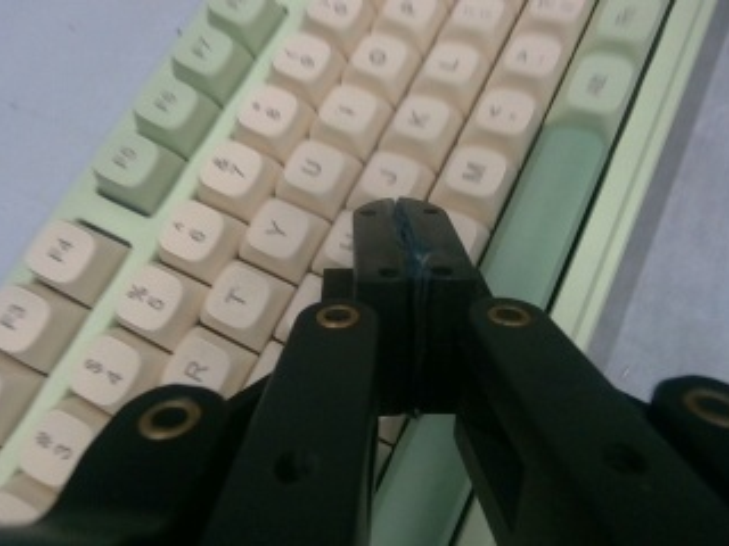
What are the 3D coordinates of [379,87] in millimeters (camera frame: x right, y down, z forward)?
(4, -50, 132)

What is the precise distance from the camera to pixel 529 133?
0.404 feet

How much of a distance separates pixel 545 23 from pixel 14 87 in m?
0.204

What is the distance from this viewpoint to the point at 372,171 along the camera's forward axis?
0.405ft

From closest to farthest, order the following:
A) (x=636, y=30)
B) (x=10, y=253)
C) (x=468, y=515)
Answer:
(x=468, y=515) → (x=636, y=30) → (x=10, y=253)

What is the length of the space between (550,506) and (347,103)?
0.107m

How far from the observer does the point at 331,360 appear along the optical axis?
6.8cm

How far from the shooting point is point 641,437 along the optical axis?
5.5 cm

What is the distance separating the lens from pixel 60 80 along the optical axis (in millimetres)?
198

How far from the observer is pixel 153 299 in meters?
0.116

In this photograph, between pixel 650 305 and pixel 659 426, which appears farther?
pixel 650 305

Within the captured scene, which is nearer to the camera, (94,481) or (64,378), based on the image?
(94,481)

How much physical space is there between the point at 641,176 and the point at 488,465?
0.088 m

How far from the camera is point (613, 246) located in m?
0.117

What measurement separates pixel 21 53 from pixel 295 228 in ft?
0.575

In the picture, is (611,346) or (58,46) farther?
(58,46)

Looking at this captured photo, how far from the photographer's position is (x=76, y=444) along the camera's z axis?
108mm

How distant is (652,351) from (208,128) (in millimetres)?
133

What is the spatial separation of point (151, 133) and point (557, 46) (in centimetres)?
11.0

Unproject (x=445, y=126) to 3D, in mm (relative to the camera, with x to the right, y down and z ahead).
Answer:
(21, -38, 126)

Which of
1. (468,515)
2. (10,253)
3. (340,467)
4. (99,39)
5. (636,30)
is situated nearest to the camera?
(340,467)

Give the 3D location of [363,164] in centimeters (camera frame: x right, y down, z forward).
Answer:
(0.0, -2.8, 12.9)

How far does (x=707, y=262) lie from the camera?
0.132 meters
